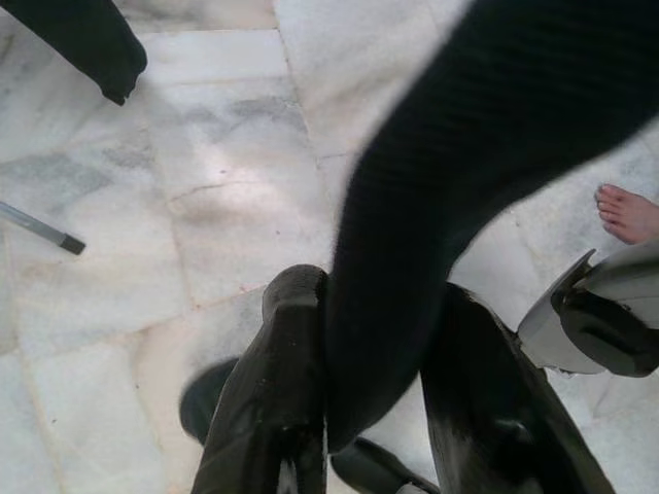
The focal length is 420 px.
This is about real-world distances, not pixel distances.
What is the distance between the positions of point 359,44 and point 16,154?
683 mm

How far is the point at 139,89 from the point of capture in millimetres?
803

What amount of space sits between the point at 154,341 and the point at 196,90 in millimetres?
476

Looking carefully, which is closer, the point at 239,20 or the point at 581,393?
the point at 581,393

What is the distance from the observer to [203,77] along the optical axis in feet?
2.68

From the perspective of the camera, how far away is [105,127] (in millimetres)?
779

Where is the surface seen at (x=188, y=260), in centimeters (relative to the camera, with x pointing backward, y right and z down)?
(-71.8, -24.5, 2.5)

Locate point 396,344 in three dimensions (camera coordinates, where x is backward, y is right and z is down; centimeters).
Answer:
(-6.5, 1.0, 1.5)

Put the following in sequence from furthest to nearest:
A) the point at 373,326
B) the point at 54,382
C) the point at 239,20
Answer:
the point at 239,20 → the point at 54,382 → the point at 373,326

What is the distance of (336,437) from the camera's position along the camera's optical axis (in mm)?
71

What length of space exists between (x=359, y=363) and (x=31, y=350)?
0.79 meters

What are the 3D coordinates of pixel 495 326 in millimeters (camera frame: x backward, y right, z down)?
(-69, 27, 13)

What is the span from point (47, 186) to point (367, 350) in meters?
0.86

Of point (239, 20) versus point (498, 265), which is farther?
point (239, 20)

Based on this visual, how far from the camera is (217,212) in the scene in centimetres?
74.5

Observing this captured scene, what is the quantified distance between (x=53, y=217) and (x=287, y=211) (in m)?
0.41

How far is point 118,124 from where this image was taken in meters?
0.78

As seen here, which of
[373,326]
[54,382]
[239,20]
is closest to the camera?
[373,326]

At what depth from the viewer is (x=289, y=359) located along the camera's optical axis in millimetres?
60

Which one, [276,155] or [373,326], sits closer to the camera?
[373,326]

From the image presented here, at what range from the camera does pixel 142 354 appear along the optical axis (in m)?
0.67

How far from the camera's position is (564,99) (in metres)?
0.05

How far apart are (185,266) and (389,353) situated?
700mm
